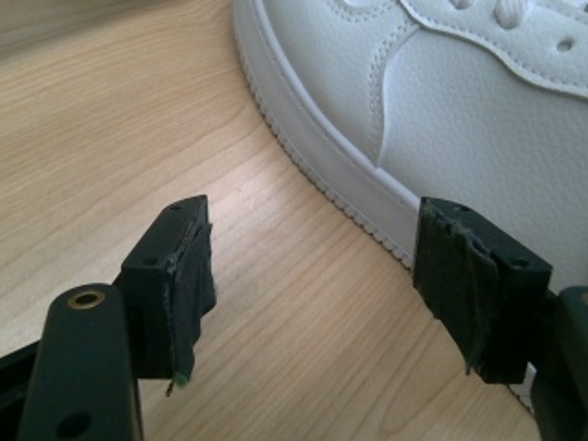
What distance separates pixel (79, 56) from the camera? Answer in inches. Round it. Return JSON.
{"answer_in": 6}
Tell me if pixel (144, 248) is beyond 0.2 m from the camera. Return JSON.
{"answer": false}
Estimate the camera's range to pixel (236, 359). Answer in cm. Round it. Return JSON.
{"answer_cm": 13}
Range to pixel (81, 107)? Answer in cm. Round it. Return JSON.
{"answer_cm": 15}
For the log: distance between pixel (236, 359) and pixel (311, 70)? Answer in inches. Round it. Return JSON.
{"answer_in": 4}
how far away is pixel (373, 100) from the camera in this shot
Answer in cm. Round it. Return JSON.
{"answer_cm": 13}
